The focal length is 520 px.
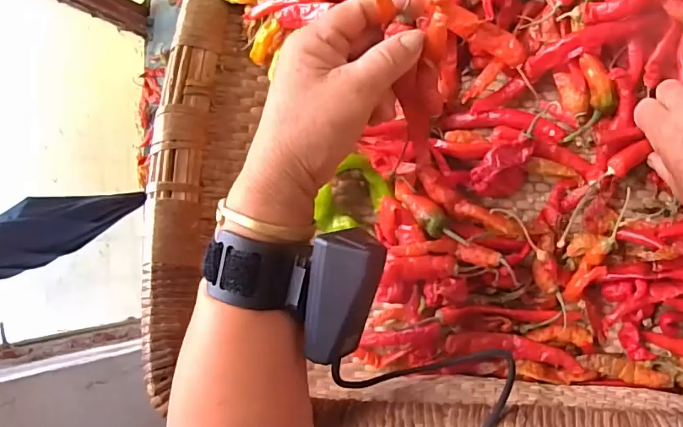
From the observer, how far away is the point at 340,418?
1.001 feet

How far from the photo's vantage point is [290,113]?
25.4 centimetres

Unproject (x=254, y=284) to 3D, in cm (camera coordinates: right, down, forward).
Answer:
(-4.4, 3.4, 25.8)

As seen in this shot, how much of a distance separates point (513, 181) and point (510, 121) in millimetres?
45

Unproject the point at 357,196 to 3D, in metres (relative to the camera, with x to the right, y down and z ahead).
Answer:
(0.012, -0.013, 0.421)

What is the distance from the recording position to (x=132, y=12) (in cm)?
100.3

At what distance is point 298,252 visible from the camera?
0.268 meters

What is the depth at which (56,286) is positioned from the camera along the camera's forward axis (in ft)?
2.505

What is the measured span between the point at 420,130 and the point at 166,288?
0.203 metres

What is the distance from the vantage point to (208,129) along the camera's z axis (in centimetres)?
40.2

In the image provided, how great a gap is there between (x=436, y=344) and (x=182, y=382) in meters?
0.191

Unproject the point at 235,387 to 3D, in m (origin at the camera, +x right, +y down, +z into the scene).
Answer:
(-0.057, 0.086, 0.253)

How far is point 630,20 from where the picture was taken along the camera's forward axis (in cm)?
30.3

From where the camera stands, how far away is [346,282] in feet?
0.831

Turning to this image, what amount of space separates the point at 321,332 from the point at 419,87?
0.140 m

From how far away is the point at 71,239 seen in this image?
27.47 inches
